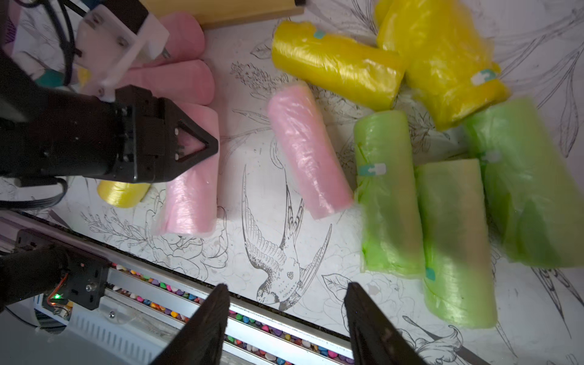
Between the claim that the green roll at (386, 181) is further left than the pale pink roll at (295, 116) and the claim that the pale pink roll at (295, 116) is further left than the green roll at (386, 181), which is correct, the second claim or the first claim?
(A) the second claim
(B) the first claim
(A) the second claim
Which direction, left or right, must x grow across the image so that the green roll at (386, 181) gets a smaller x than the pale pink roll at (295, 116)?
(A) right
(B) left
(B) left
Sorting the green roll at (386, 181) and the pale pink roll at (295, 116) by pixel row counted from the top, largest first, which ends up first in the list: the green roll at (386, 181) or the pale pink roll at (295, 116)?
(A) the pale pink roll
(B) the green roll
(B) the green roll
